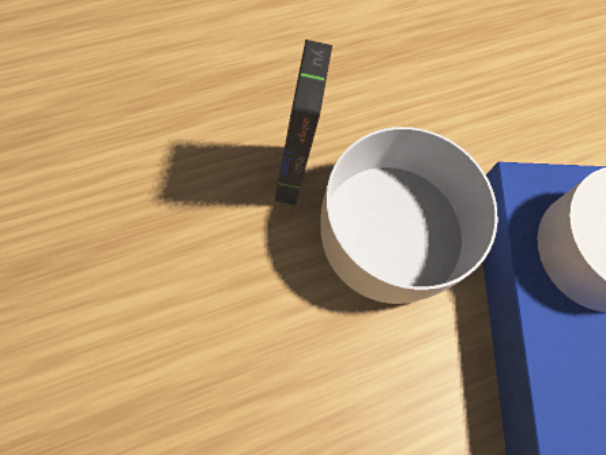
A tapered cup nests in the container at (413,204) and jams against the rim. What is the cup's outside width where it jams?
Approx. 0.068 meters
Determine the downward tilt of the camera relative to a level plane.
Approx. 68°
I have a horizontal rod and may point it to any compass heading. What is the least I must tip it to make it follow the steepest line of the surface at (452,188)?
Approx. 83°
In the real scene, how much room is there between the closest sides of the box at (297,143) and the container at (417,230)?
Approx. 0.010 meters
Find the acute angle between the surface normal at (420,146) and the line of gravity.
Approx. 88°
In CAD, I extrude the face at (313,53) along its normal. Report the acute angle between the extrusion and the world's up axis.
Approx. 0°
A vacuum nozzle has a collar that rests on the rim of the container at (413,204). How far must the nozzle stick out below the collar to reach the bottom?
Approx. 0.032 meters
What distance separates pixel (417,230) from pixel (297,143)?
Approx. 0.081 meters
